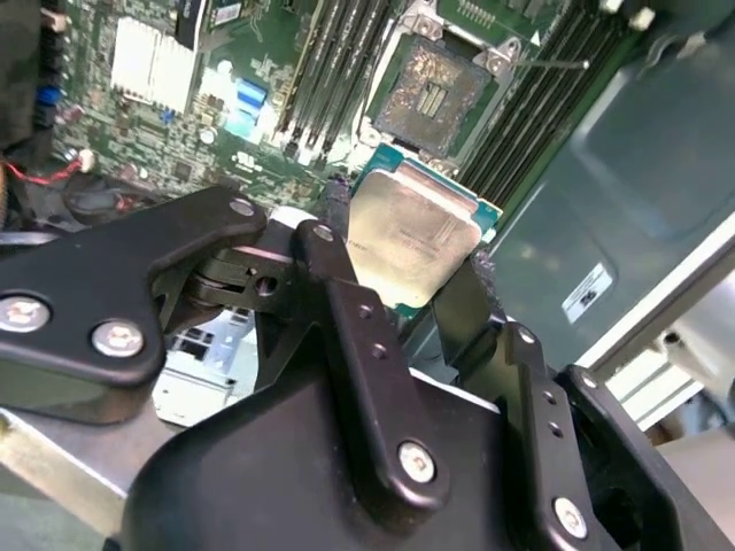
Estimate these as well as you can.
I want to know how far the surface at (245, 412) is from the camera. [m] The depth is 0.064m.
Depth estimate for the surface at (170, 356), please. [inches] The depth is 12.0in.
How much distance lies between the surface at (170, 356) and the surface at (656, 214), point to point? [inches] Roughly 11.5in.
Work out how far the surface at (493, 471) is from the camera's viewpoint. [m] Around 0.077m.
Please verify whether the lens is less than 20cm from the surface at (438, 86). No.
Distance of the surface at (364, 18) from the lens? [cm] It's roughly 25.3cm from the lens.
